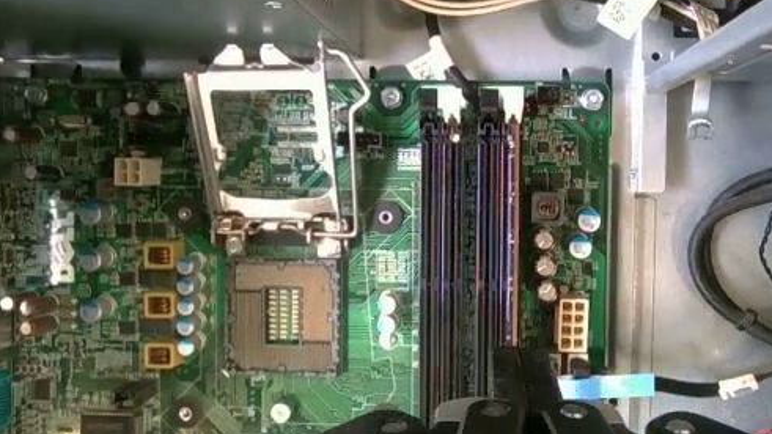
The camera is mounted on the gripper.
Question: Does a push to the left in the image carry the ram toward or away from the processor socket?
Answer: toward

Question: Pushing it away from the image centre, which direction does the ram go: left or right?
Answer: right

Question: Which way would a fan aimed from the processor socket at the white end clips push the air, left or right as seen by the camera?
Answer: right

